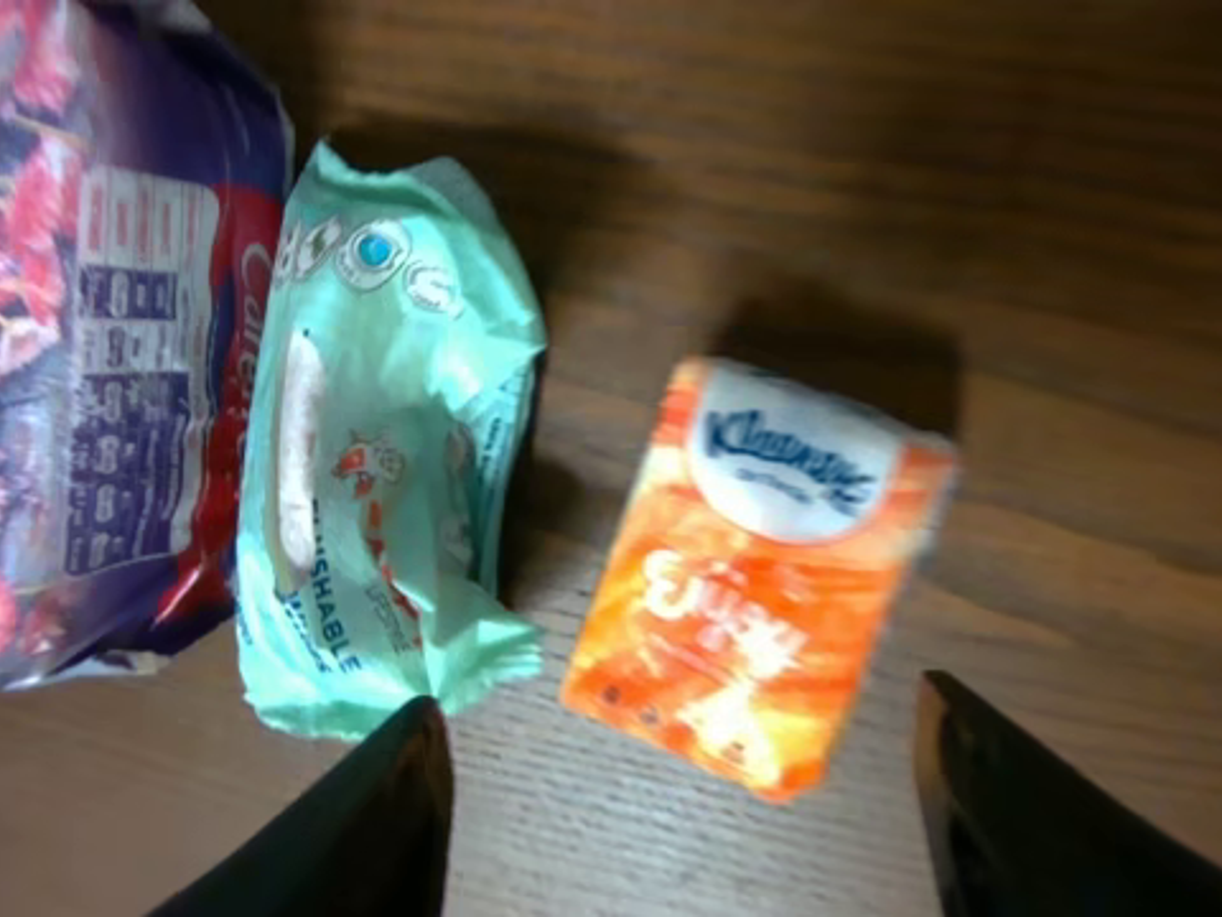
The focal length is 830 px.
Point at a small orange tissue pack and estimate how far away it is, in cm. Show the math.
Location: (757, 584)
Endpoints: (682, 754), (826, 392)
Size in pixels = √((826 − 682)² + (754 − 392)²) = 390 px
Real size ≈ 7.2 cm
Distance = focal length × real size ÷ size in pixels = 830 × 7.2 ÷ 390 = 15.3 cm
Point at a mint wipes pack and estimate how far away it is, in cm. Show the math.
Location: (383, 513)
Endpoints: (250, 440), (523, 444)
Size in pixels = √((523 − 250)² + (444 − 440)²) = 273 px
Real size ≈ 5.0 cm
Distance = focal length × real size ÷ size in pixels = 830 × 5.0 ÷ 273 = 15.2 cm
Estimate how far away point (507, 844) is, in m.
0.200
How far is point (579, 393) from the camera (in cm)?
18.1
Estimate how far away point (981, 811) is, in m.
0.075
